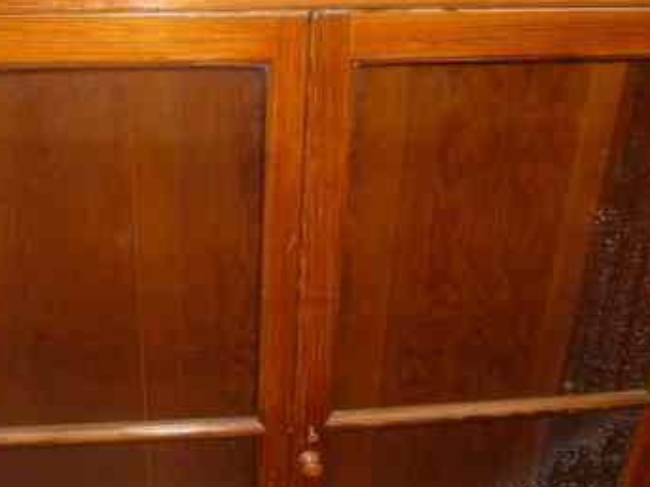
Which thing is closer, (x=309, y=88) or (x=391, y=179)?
(x=309, y=88)

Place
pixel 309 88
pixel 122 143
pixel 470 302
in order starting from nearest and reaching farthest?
pixel 309 88
pixel 122 143
pixel 470 302

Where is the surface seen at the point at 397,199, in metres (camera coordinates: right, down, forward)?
(0.11, -0.06, 1.43)

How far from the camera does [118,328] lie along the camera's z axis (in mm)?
1495

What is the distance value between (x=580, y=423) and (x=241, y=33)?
840mm

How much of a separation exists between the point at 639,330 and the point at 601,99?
1.10 feet

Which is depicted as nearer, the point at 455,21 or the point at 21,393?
the point at 455,21

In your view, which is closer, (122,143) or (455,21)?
(455,21)

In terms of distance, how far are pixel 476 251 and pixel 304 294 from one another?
431 mm

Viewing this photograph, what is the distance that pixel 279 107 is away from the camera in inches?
41.9

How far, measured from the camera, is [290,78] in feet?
3.45

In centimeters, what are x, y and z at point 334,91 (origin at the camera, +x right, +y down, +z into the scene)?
(1, -16, 106)

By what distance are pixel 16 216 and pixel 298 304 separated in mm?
457

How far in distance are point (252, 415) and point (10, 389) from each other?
44 cm

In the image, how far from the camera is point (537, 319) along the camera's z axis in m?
1.58

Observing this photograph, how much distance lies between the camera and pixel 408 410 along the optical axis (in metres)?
1.34

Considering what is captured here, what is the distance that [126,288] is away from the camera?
1.46 m

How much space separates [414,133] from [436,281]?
267mm

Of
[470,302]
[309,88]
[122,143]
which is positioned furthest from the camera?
[470,302]

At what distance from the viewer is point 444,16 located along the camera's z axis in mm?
1055

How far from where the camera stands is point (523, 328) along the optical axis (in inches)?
62.7

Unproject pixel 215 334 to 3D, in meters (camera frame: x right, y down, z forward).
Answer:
(-0.18, 0.15, 1.52)

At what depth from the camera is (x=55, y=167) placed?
1319 millimetres
